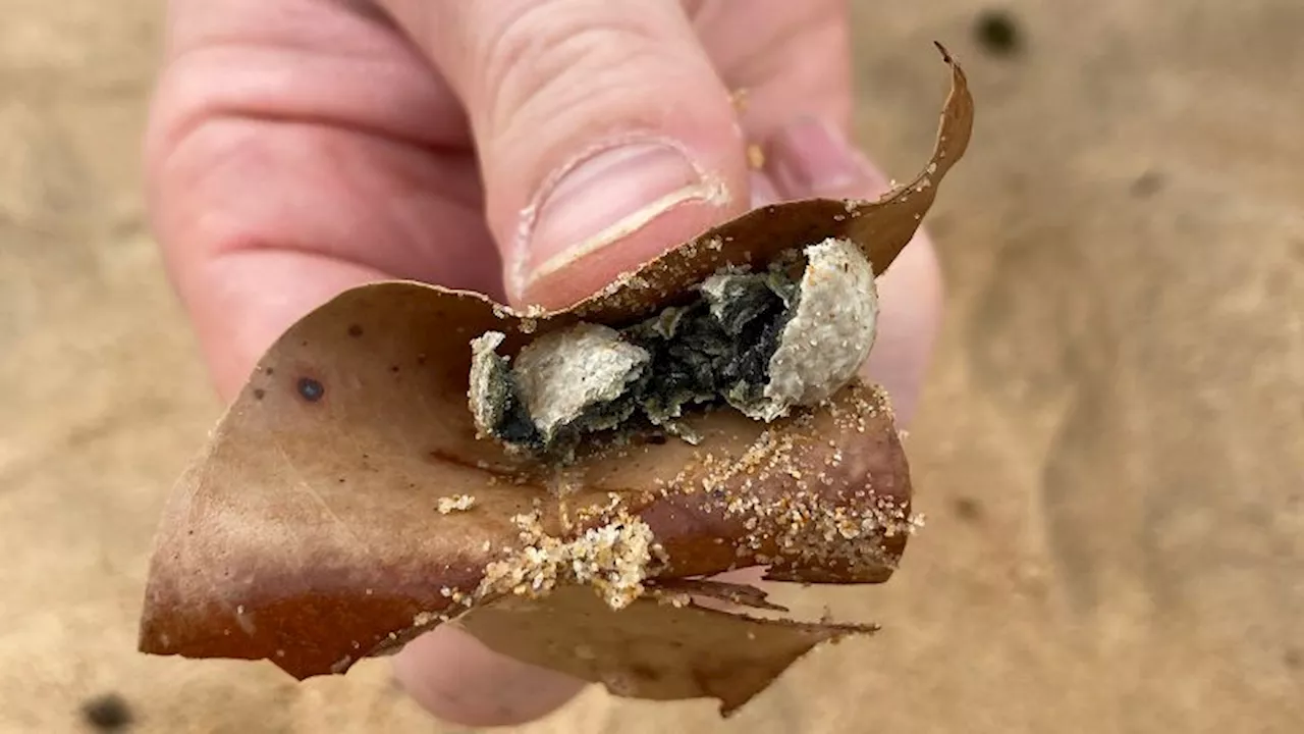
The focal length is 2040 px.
1. Depth of the crumbly white material located at (824, 329) from the viewer in centimetres? Reply in plain English.
Estimated at 15.2 cm.
2. Find the depth of the grey-green clump. (in centimetres) Reply in plain English.
It's roughly 16.0 cm from the lens.
3. Give the depth of the dried brown leaf located at (479, 521) relative to the camera. (in centimetres) Reply in plain English.
It's 15.1 cm away.
4. How far is the spot at pixel (192, 617) from where the picture was taken in centimetres? Reply in plain English.
14.9 cm, roughly.
